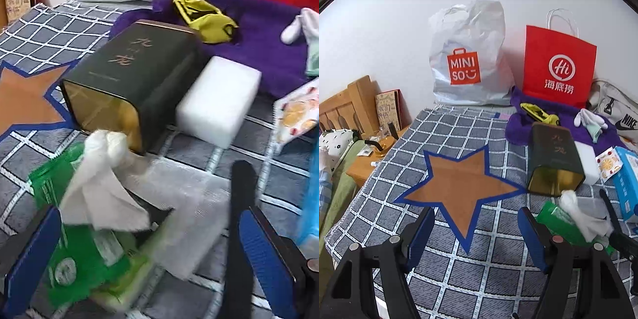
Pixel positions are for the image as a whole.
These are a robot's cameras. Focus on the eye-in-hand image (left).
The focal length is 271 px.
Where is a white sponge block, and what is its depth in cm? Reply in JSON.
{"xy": [217, 98], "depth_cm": 22.1}
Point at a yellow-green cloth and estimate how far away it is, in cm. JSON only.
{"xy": [207, 18], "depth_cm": 31.5}
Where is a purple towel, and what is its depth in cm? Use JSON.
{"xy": [268, 31], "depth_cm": 35.7}
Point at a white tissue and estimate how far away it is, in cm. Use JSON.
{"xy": [100, 189], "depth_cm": 16.7}
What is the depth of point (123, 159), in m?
0.200
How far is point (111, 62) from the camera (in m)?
0.215
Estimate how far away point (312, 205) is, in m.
0.143
